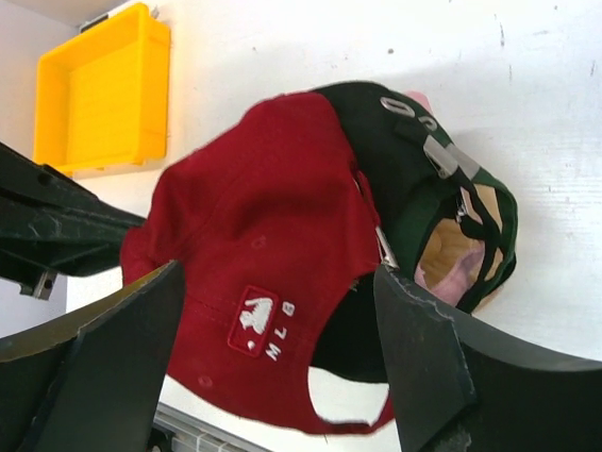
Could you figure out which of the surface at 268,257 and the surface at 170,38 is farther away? The surface at 170,38
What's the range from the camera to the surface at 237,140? 21.6 cm
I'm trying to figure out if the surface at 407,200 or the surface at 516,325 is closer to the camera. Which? The surface at 407,200
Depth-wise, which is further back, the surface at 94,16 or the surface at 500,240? The surface at 94,16
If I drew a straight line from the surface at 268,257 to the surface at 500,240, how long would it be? 12.6 cm
